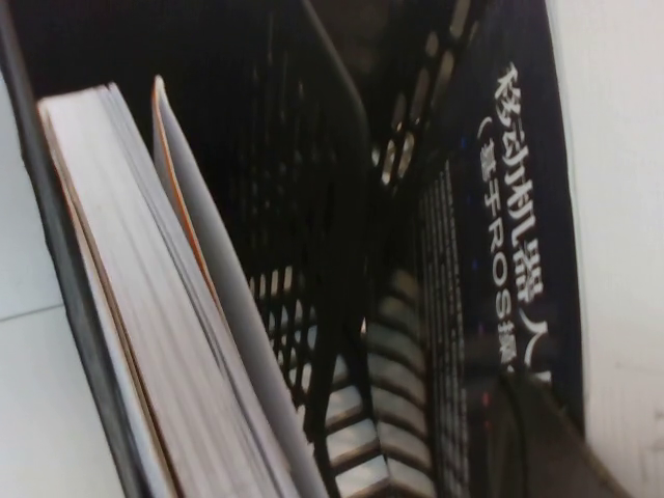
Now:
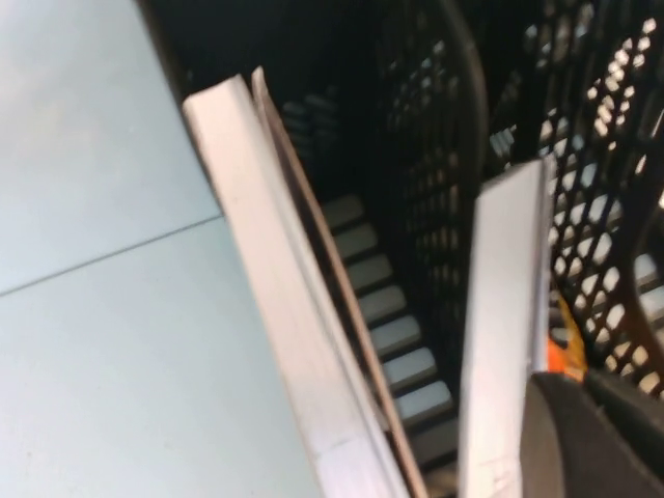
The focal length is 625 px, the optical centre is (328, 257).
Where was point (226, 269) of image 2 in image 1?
[19, 381]
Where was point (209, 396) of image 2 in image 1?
out of view
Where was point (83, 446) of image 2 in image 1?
out of view
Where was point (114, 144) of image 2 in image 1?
out of view
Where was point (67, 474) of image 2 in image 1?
out of view
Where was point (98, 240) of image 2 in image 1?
out of view
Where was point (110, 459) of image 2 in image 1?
out of view
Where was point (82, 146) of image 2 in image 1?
out of view
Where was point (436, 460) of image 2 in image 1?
out of view
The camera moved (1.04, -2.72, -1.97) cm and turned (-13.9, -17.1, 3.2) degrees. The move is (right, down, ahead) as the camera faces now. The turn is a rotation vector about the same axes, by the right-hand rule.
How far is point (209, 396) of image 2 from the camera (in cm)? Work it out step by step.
Match in image 1: out of view, so can't triangulate
Depth ≈ 44.5 cm
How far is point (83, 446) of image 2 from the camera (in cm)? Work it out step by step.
Match in image 1: out of view, so can't triangulate
Depth ≈ 43.7 cm
